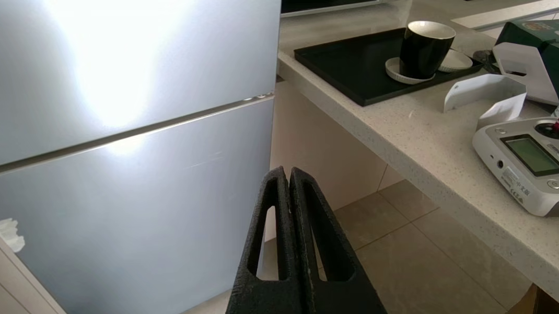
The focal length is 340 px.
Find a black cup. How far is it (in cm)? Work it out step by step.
Pixel: (428, 35)
Endpoints: (416, 78), (433, 21)
Apparent size = √((433 − 416)² + (78 − 21)²) = 59 px
True size ≈ 11.6 cm
Depth = focal length × true size / apparent size = 340 × 11.6 / 59 = 66.8 cm
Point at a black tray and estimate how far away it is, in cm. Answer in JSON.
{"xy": [347, 60], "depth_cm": 75.4}
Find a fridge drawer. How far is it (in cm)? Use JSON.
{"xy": [131, 209], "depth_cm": 76.1}
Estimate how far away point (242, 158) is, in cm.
83.7
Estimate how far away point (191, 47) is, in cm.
59.3
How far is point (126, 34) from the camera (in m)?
0.527
